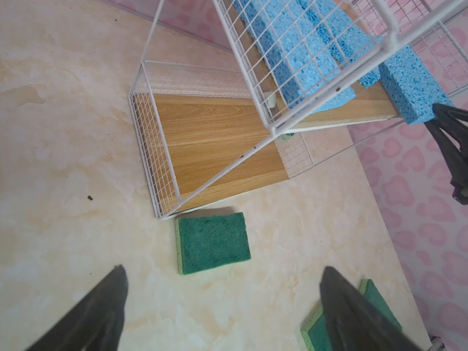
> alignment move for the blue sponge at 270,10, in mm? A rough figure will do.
About 32 millimeters to the right and 97 millimeters up.
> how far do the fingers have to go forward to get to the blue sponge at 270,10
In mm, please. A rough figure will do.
That'd be 122 millimeters.
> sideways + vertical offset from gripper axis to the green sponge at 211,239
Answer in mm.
To line the gripper up with the green sponge at 211,239 in its own frame, it should move 19 millimeters to the left and 175 millimeters down.
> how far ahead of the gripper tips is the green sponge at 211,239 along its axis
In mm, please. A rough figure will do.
Roughly 180 millimeters ahead of the tips.
